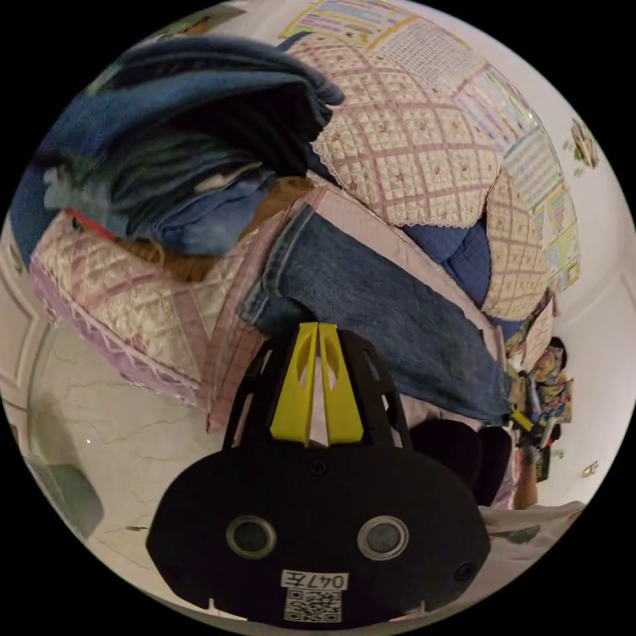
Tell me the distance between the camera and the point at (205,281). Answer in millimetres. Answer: 306
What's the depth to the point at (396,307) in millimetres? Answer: 526
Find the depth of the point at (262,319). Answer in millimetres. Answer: 301
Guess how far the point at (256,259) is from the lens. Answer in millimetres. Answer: 371
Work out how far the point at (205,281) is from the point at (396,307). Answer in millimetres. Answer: 495
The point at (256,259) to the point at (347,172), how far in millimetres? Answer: 692
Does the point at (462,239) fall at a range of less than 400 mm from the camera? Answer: no
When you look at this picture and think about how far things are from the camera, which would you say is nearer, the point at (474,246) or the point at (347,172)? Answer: point at (347,172)
